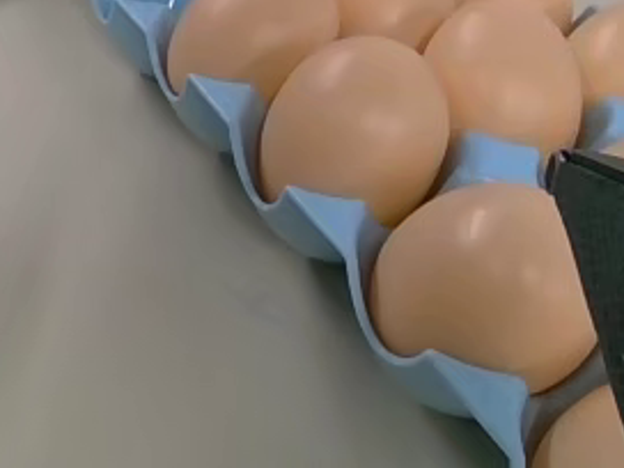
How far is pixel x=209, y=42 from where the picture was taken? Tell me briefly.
Pixel x=209, y=42 lies at roughly 22.3 cm from the camera.

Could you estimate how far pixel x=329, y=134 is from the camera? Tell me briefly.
Measured from the camera, pixel x=329, y=134 is 19.6 cm away.

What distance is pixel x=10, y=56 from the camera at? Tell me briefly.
Along the camera's viewing axis, pixel x=10, y=56 is 27.3 cm out.

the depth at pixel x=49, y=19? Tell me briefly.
The range from the camera to pixel x=49, y=19 is 29.5 cm.

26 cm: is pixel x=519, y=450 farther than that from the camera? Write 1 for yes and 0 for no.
0

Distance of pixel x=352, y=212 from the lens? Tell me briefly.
Pixel x=352, y=212 lies at roughly 18.5 cm from the camera.

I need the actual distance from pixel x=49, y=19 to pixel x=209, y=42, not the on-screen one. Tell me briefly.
Taking depth into account, pixel x=49, y=19 and pixel x=209, y=42 are 10.0 cm apart.

